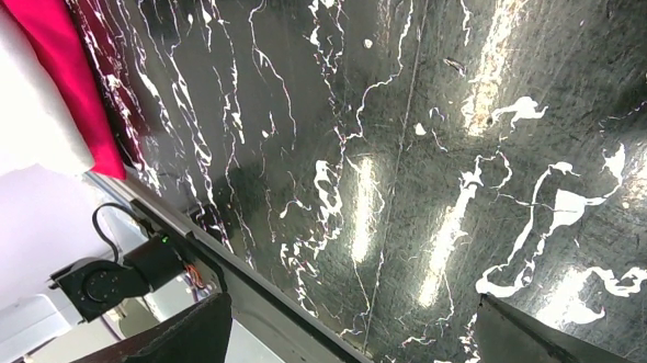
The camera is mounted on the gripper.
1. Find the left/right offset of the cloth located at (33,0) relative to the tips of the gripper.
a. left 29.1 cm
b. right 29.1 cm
a
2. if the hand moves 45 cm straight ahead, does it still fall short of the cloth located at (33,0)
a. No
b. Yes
a
